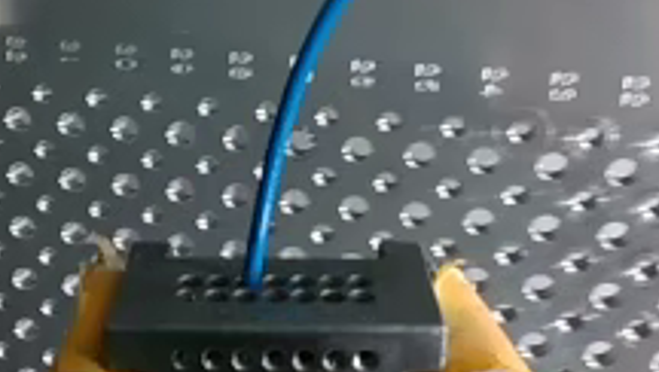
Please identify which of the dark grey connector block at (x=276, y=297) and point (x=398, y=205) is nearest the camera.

The dark grey connector block at (x=276, y=297)

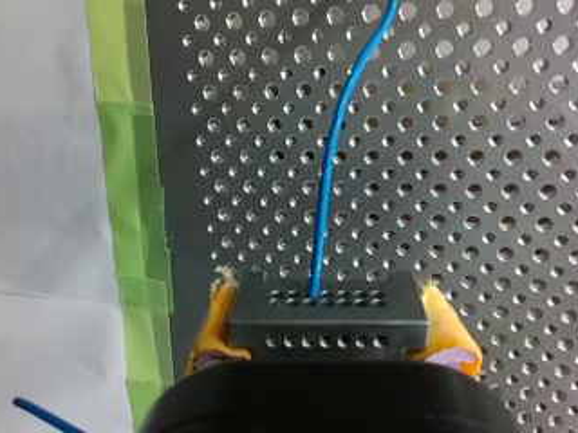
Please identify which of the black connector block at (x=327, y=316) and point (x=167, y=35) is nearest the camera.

The black connector block at (x=327, y=316)

